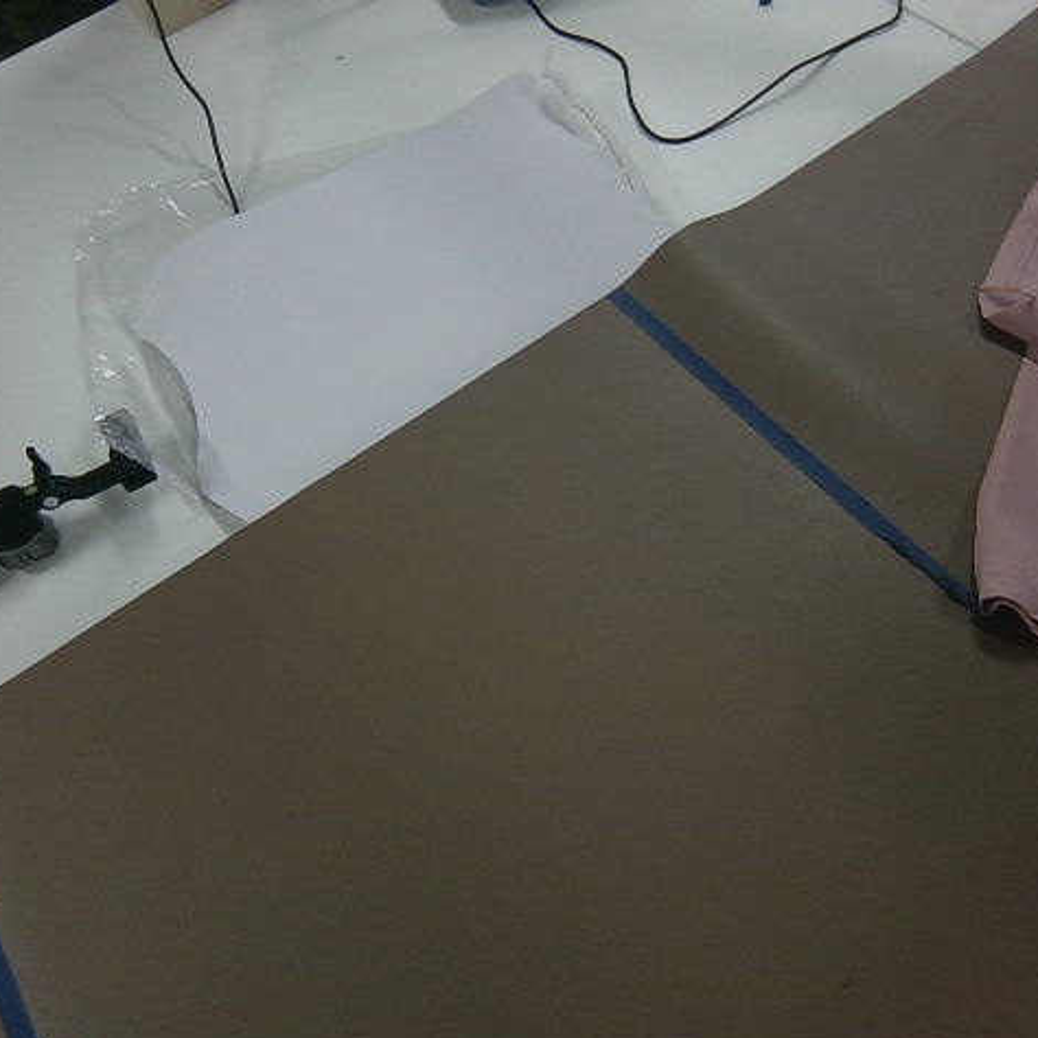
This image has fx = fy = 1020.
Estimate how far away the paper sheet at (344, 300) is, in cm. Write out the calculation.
Physical size ≈ 33.5 cm
Opposite edges: (194, 398), (589, 142)
Size in the image = √((589 - 194)² + (398 - 142)²) = 471 px
Distance from the camera = focal length × physical size / size in the image = 1020 × 33.5 / 471 = 72.5 cm
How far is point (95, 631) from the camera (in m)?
0.477
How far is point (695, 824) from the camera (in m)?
0.399
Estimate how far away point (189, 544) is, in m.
0.619
